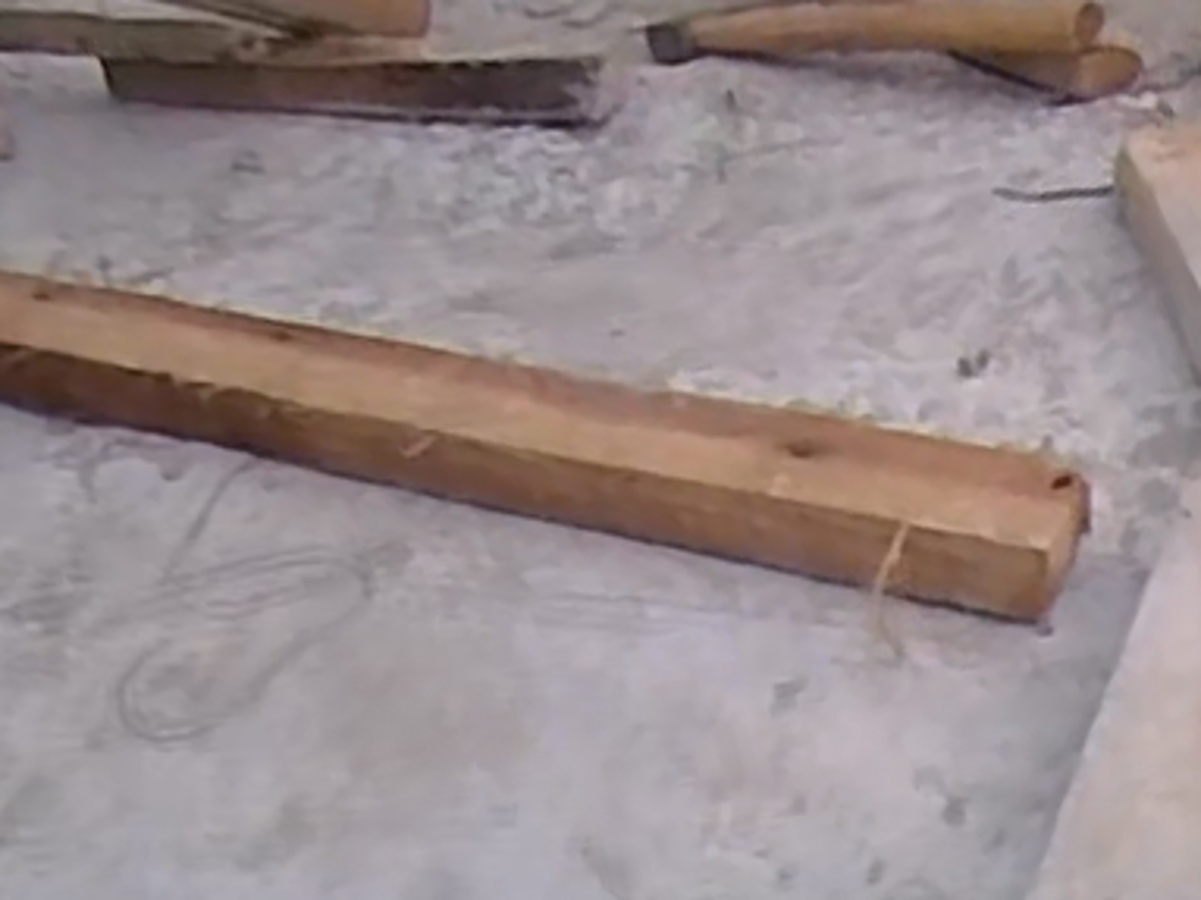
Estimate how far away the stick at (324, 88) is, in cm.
123.1
